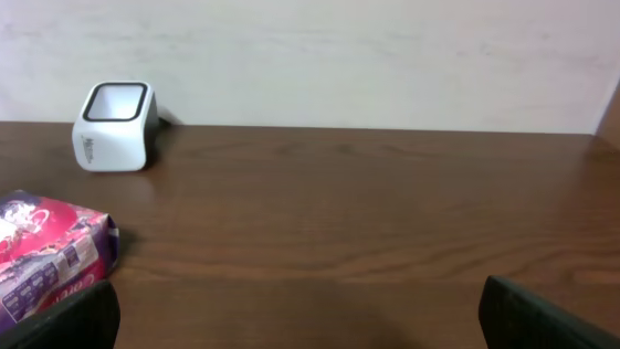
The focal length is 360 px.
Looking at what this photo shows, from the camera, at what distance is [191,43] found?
0.546 metres

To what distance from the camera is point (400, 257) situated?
353 mm

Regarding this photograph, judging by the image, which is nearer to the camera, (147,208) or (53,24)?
(147,208)

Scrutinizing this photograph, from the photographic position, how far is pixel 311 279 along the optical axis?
321 millimetres

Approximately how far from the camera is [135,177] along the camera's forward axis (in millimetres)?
454

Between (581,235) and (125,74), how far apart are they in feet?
2.148

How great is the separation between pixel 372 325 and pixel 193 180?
28.7 cm

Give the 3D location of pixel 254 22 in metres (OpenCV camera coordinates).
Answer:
(-0.084, -0.229, 0.539)

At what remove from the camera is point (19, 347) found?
61mm

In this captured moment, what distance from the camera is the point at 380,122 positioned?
2.084 ft

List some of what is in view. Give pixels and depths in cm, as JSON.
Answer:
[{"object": "plain pale wall", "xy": [330, 40], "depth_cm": 56.1}]

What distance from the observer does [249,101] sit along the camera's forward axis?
599mm

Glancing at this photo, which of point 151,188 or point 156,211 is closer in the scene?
point 156,211

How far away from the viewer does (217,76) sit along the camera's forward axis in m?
0.574

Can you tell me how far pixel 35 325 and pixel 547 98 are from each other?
754 millimetres

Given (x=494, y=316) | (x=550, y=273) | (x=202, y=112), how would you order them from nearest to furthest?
1. (x=494, y=316)
2. (x=550, y=273)
3. (x=202, y=112)

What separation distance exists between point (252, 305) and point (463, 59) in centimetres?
51.4

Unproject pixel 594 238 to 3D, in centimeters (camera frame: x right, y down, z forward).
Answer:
(30.9, 6.9, 40.0)
